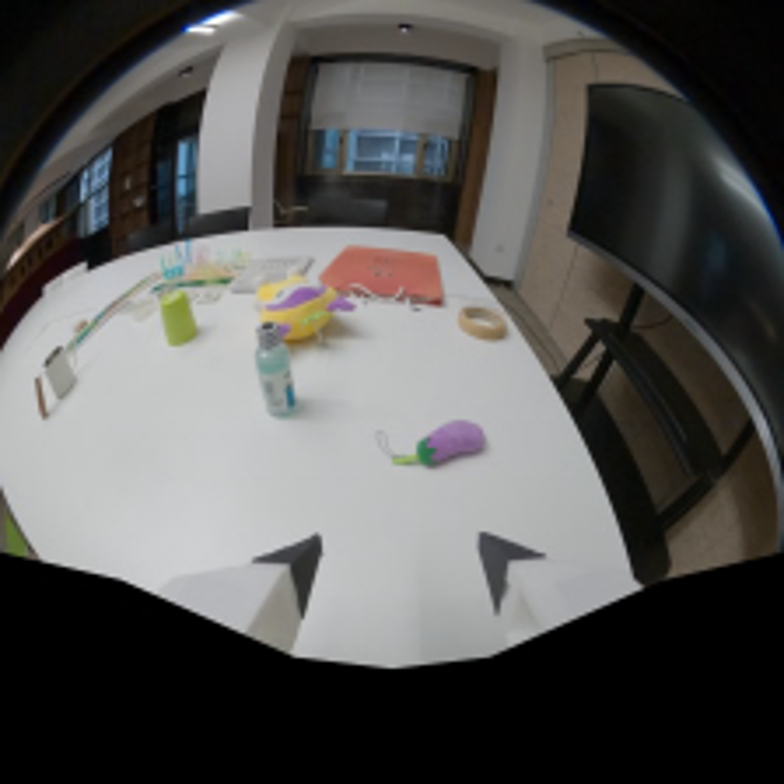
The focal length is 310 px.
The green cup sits 43.6 centimeters from the camera.
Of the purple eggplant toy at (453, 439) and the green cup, the green cup is taller.
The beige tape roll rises 2.7 centimeters from the table.
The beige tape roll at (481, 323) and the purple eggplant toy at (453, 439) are 34.9 centimeters apart.
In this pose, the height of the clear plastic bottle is 11.8 centimeters.
